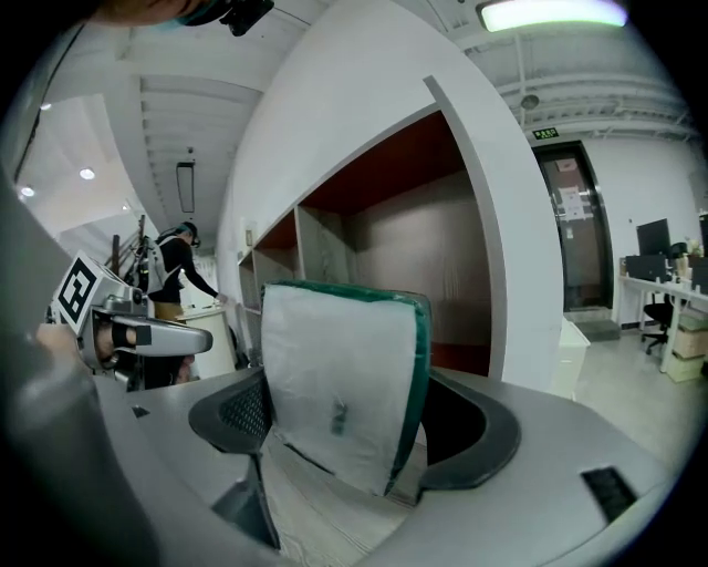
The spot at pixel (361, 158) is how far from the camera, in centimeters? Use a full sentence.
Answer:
The spot at pixel (361, 158) sits 17.2 centimeters from the camera.
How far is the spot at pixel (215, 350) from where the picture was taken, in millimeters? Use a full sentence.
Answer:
The camera sees the spot at pixel (215, 350) at a depth of 1090 millimeters.
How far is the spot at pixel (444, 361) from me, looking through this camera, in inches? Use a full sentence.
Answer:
Looking through the camera, the spot at pixel (444, 361) is about 9.9 inches away.
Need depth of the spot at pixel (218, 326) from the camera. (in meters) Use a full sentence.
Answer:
The estimated depth of the spot at pixel (218, 326) from the camera is 1.121 meters.
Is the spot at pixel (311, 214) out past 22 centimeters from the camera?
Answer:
yes
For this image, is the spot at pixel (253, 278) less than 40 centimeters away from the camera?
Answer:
no
